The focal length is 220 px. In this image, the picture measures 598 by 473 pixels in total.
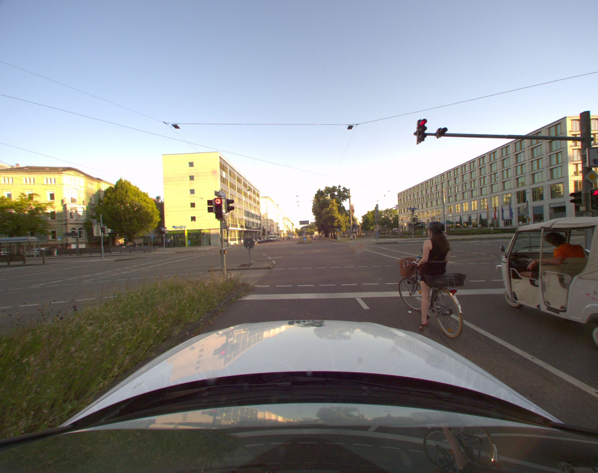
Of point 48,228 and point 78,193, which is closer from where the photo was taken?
point 48,228

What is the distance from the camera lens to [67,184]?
45.6m

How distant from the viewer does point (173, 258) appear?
2082 cm

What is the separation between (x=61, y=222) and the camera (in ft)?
148

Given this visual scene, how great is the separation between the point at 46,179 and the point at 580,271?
7029 cm

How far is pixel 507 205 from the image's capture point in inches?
2315

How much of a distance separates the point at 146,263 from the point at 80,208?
45155mm

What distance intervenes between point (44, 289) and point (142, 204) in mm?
48322

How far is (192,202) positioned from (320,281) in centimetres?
5546

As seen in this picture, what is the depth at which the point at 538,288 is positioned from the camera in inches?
142

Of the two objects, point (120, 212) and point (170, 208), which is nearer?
point (120, 212)

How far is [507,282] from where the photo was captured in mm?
4249

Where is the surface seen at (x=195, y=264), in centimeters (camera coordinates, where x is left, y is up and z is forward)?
(728, -196, 1506)

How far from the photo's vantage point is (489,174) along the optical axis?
211ft

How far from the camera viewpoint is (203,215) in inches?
2151

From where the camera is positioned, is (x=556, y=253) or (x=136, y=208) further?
(x=136, y=208)

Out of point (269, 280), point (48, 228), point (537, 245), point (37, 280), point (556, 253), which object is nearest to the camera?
point (556, 253)

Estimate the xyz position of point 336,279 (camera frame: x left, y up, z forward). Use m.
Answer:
(-1.17, -1.57, 7.99)

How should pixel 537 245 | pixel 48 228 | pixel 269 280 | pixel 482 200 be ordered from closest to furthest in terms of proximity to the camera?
1. pixel 537 245
2. pixel 269 280
3. pixel 48 228
4. pixel 482 200

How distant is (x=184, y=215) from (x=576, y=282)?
6136 centimetres

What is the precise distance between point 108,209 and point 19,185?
17.6 meters

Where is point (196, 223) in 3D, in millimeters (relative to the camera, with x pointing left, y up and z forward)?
(25929, 2870, 54568)

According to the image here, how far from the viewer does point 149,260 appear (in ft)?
66.1
